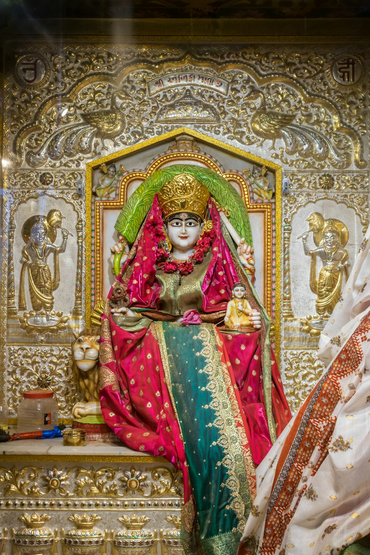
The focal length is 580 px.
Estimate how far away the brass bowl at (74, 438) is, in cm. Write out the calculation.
Opposite edges: (62, 437), (85, 437)
Physical size ≈ 15.8 cm
Size in pixels = 85 - 62 = 23 px
Distance = focal length * physical size / size in pixels = 580 * 15.8 / 23 = 398.4 cm
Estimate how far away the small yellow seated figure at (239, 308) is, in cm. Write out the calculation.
Opposite edges: (239, 282), (237, 328)
Physical size ≈ 36.3 cm
Size in pixels = sqrt((239 - 237)^2 + (328 - 282)^2) = 46 px
Distance = focal length * physical size / size in pixels = 580 * 36.3 / 46 = 457.7 cm
